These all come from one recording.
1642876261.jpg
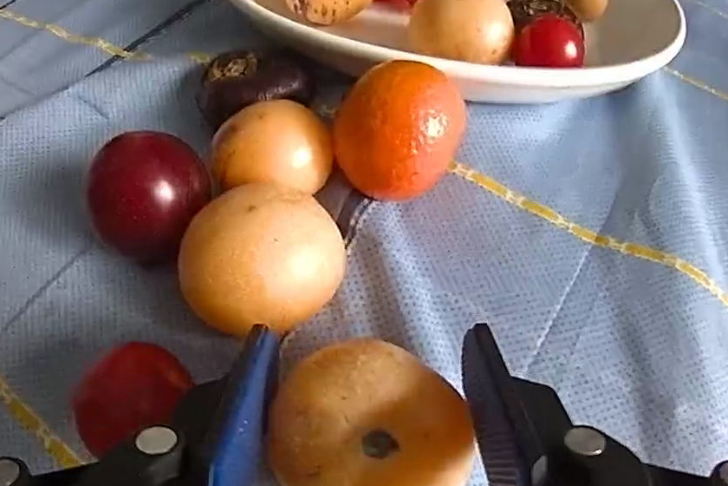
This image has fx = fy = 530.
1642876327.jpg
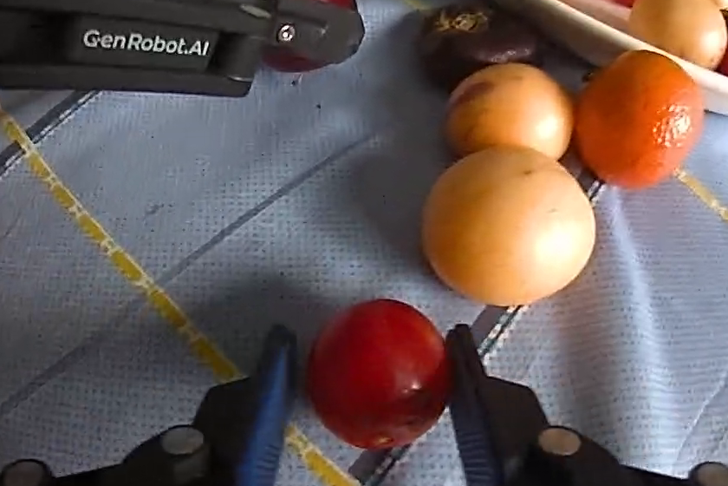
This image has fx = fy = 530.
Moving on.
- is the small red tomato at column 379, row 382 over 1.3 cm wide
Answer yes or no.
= yes
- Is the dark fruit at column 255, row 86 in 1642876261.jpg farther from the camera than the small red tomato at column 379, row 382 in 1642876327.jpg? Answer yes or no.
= yes
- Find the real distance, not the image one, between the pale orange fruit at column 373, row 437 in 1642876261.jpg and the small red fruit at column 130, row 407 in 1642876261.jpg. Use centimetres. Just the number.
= 5.6
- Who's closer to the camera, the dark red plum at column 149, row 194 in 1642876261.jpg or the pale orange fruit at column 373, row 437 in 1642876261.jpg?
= pale orange fruit
